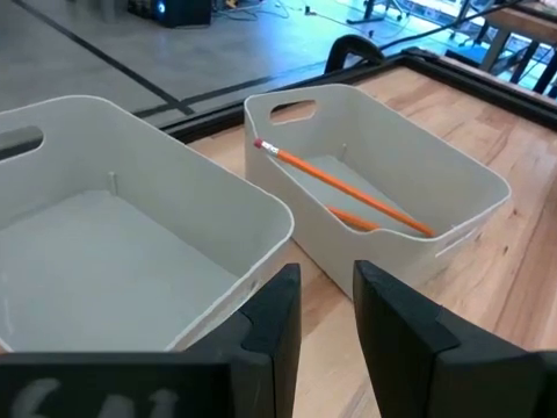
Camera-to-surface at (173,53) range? 104.7 in
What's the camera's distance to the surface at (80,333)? 8.8 in
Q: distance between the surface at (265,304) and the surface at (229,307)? 4.2 in
